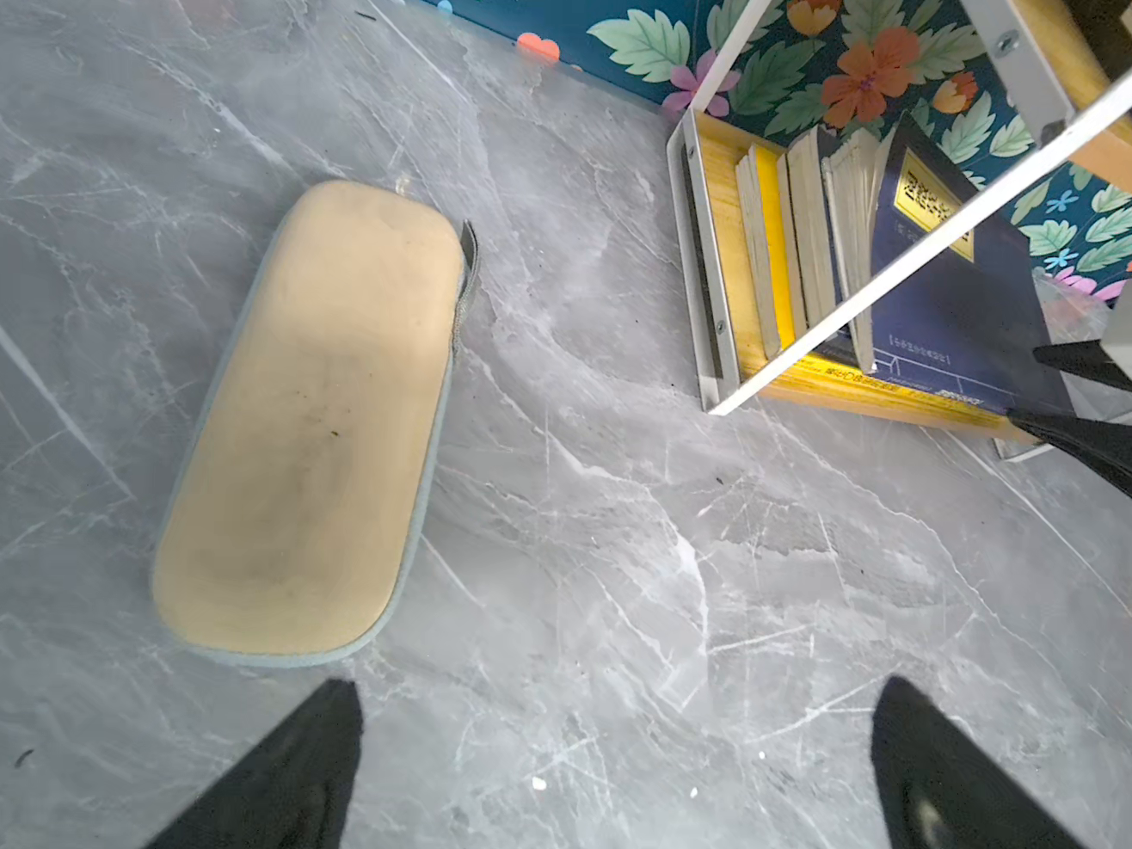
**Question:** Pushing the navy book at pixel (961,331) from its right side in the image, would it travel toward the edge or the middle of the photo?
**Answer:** the middle

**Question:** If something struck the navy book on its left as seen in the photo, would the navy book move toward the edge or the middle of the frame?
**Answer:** the edge

